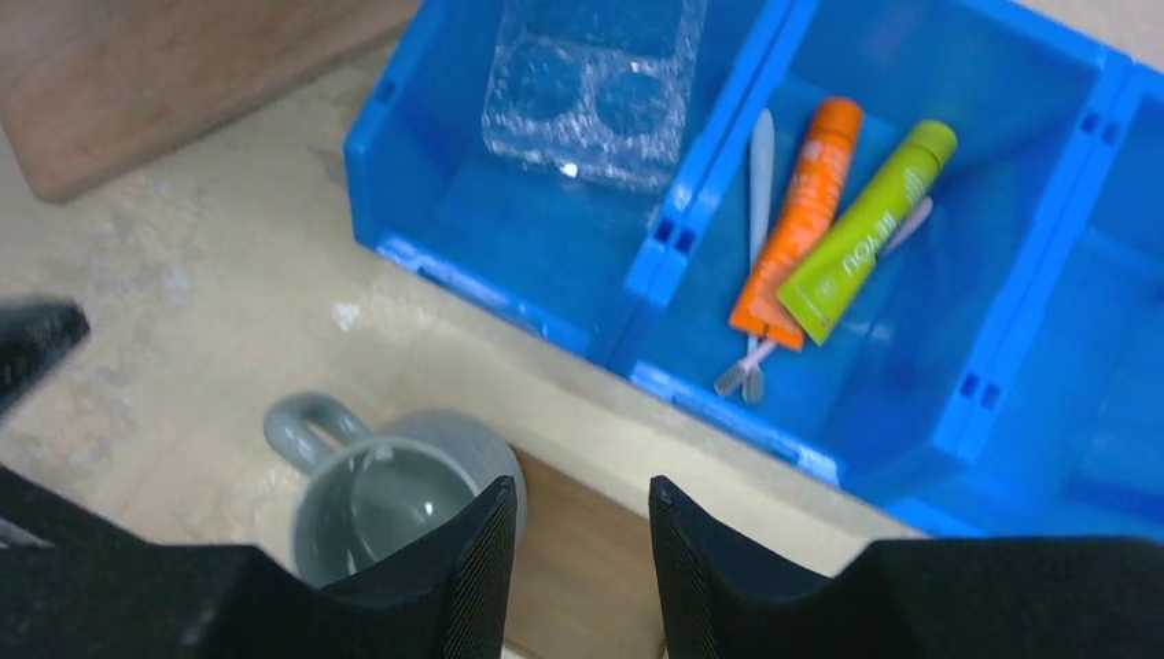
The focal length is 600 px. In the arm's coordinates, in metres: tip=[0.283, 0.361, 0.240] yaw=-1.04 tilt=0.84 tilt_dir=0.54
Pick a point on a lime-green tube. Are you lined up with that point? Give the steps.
Lime-green tube: pixel (818, 291)
Where the gripper would land if lowered vertically: (589, 434)
Error right in the image ≈ 0.133 m
Error up in the image ≈ 0.082 m
Image right, in the arm's axes = (cos(yaw), sin(yaw)) = (cos(-1.04), sin(-1.04)) = (0.506, -0.862)
Image up, in the arm's axes = (-sin(yaw), cos(yaw)) = (0.862, 0.506)
Move = error right × image right + error up × image up = 0.133 × (0.506, -0.862) + 0.082 × (0.862, 0.506) = (0.138, -0.073) m
New position = tip + move = (0.283, 0.361) + (0.138, -0.073) = (0.421, 0.288) m
Distance to move = √(0.138² + (-0.073)²) = 0.156 m
Lined up (within 0.02 m)? 0.156 ≥ 0.02, so no
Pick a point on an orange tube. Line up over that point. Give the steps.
Orange tube: pixel (762, 319)
Where the gripper would land if lowered vertically: (589, 434)
Error right in the image ≈ 0.104 m
Error up in the image ≈ 0.068 m
Image right, in the arm's axes = (cos(yaw), sin(yaw)) = (cos(-1.04), sin(-1.04)) = (0.506, -0.862)
Image up, in the arm's axes = (-sin(yaw), cos(yaw)) = (0.862, 0.506)
Move = error right × image right + error up × image up = 0.104 × (0.506, -0.862) + 0.068 × (0.862, 0.506) = (0.111, -0.055) m
New position = tip + move = (0.283, 0.361) + (0.111, -0.055) = (0.394, 0.306) m
Distance to move = √(0.111² + (-0.055)²) = 0.124 m
Lined up before the move (within 0.02 m)? 0.124 ≥ 0.02, so no
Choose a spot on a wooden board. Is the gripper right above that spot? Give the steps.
Wooden board: pixel (131, 74)
Where the gripper would land if lowered vertically: (589, 434)
Error right in the image ≈ -0.285 m
Error up in the image ≈ 0.225 m
Image right, in the arm's axes = (cos(yaw), sin(yaw)) = (cos(-1.04), sin(-1.04)) = (0.506, -0.862)
Image up, in the arm's axes = (-sin(yaw), cos(yaw)) = (0.862, 0.506)
Move = error right × image right + error up × image up = -0.285 × (0.506, -0.862) + 0.225 × (0.862, 0.506) = (0.050, 0.360) m
New position = tip + move = (0.283, 0.361) + (0.050, 0.360) = (0.333, 0.721) m
Distance to move = √(0.050² + 0.360²) = 0.363 m
Lined up (within 0.02 m)? 0.363 ≥ 0.02, so no
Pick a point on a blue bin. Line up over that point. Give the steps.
Blue bin: pixel (964, 62)
Where the gripper would land if lowered vertically: (589, 434)
Error right in the image ≈ 0.196 m
Error up in the image ≈ 0.193 m
Image right, in the arm's axes = (cos(yaw), sin(yaw)) = (cos(-1.04), sin(-1.04)) = (0.506, -0.862)
Image up, in the arm's axes = (-sin(yaw), cos(yaw)) = (0.862, 0.506)
Move = error right × image right + error up × image up = 0.196 × (0.506, -0.862) + 0.193 × (0.862, 0.506) = (0.266, -0.071) m
New position = tip + move = (0.283, 0.361) + (0.266, -0.071) = (0.549, 0.290) m
Distance to move = √(0.266² + (-0.071)²) = 0.275 m
Lined up before the move (within 0.02 m)? 0.275 ≥ 0.02, so no
